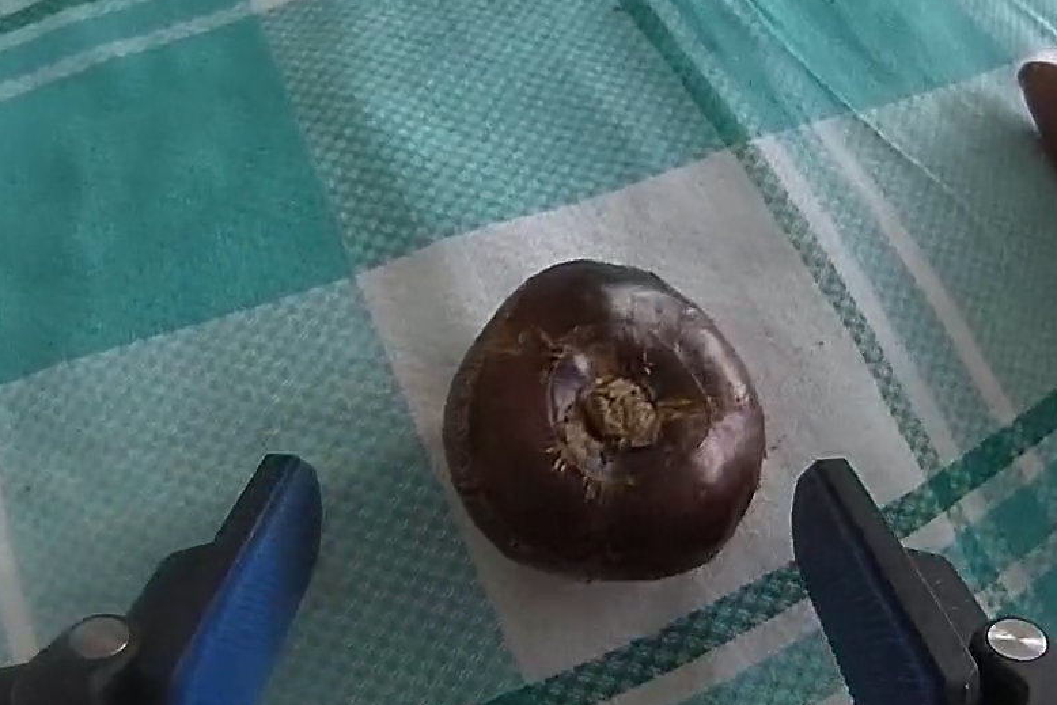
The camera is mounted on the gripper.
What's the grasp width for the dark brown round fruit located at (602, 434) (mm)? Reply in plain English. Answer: Measured across, the dark brown round fruit located at (602, 434) comes to 44 mm.
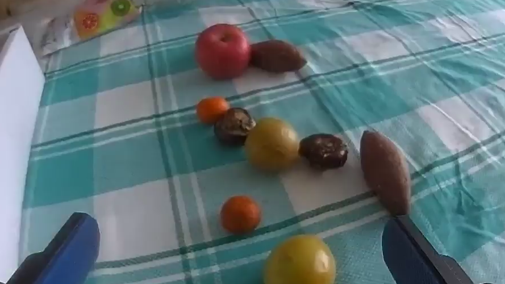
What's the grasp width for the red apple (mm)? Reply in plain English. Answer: Measured across, the red apple comes to 65 mm.
